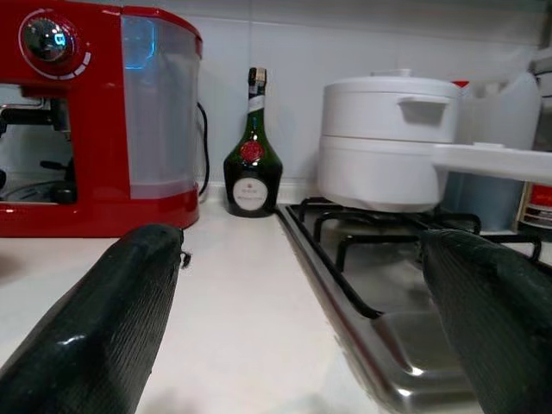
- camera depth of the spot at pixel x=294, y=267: 38.2 cm
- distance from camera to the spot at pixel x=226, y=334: 25.3 cm
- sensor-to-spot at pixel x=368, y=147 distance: 44.9 cm
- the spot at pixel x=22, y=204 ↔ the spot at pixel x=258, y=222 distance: 32.0 cm
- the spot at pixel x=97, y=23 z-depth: 39.2 cm
